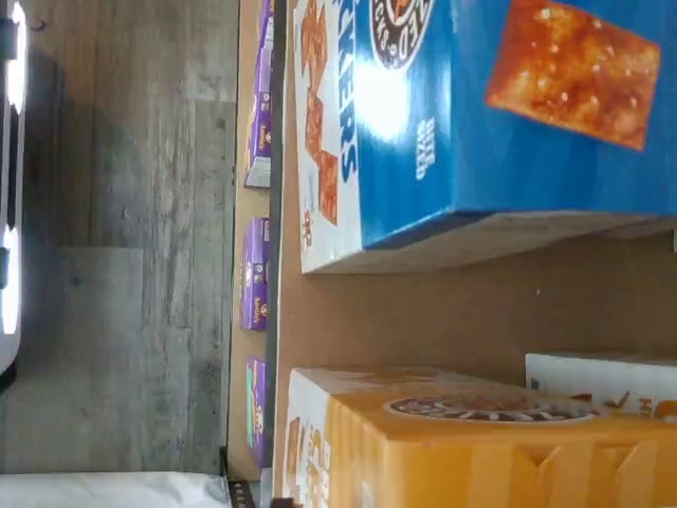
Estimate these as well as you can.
depth from camera for point (159, 354)
Round it.
40 inches

depth from camera for point (533, 228)
Round it.
6 inches

depth from camera for point (199, 230)
Round it.
41 inches

depth from camera for point (29, 119)
Round it.
39 inches

